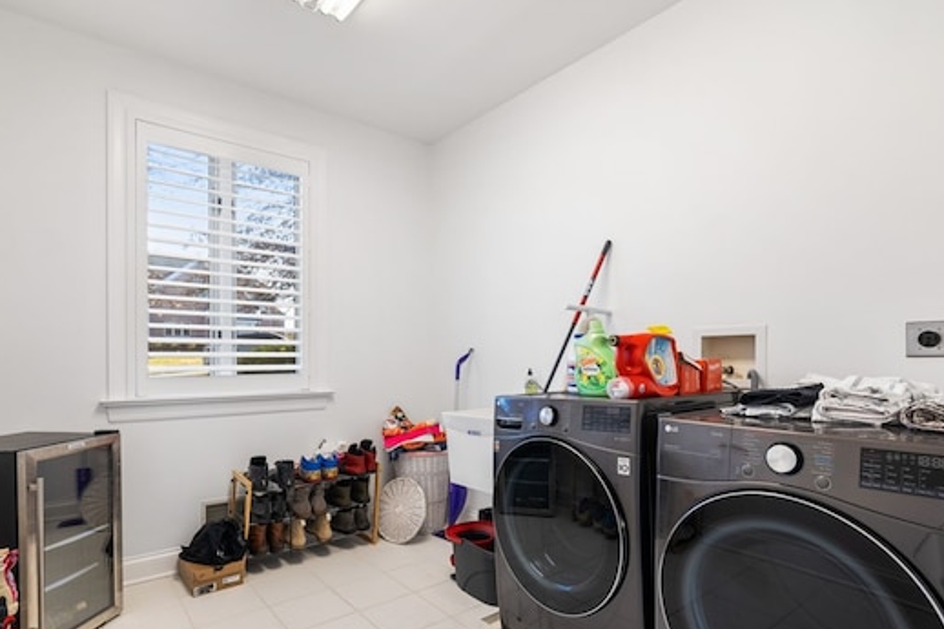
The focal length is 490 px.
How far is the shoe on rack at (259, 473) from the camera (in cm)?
264.1
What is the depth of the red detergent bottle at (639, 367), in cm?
163.3
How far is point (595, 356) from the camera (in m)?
1.77
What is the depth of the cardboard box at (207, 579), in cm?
242.4
